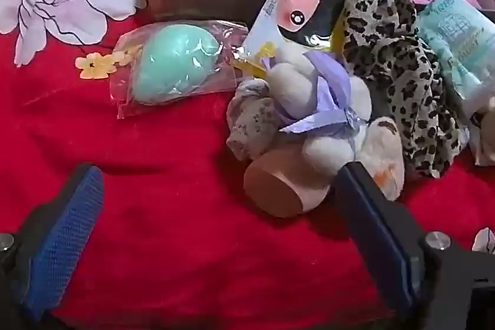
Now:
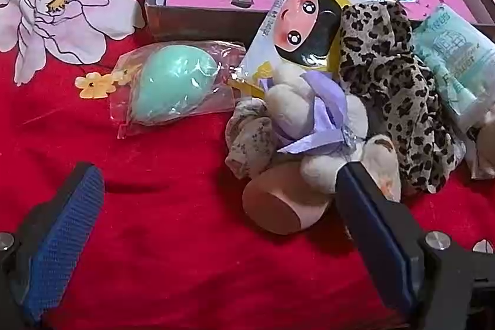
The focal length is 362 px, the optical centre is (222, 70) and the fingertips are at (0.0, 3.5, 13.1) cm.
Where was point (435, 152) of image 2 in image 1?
[439, 136]
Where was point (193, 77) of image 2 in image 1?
[195, 56]
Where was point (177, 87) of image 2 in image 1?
[178, 66]
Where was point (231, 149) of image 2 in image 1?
[233, 130]
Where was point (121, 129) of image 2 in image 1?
[121, 108]
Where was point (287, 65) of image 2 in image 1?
[289, 45]
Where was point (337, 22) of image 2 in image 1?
[340, 3]
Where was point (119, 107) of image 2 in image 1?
[119, 87]
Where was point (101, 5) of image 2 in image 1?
out of view
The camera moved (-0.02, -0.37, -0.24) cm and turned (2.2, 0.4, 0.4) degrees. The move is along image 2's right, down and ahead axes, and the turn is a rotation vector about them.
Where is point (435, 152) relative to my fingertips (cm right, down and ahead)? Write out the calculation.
Same point in image 1: (439, 136)
Lens distortion: too large to triangulate
Estimated depth ≈ 17.4 cm
Right of the camera ≈ 11.9 cm
Down from the camera ≈ 4.6 cm
From the fingertips = (right, down, depth) - fingertips = (11.9, 4.6, 17.4) - (0.0, 3.5, 13.1) = (11.9, 1.1, 4.3) cm
Between the fingers? no
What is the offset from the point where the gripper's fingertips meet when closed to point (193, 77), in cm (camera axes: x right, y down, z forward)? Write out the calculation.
Same point in image 1: (195, 56)
Lens distortion: small
Without the rotation = (195, 56) rotated by (-2.2, -0.4, -0.4) degrees = (192, 70)
Disparity in y = 70 - 77 = -7 px, too small to triangulate
Estimated depth ≈ 20.7 cm
Right of the camera = (x - centre x) * depth / focal length = (193 - 222) * 20.7 / 362 = -1.7 cm
Down from the camera = (y - centre y) * depth / focal length = (77 - 70) * 20.7 / 362 = 0.4 cm
From the fingertips = (right, down, depth) - fingertips = (-1.7, 0.4, 20.7) - (0.0, 3.5, 13.1) = (-1.7, -3.1, 7.6) cm
Between the fingers? no
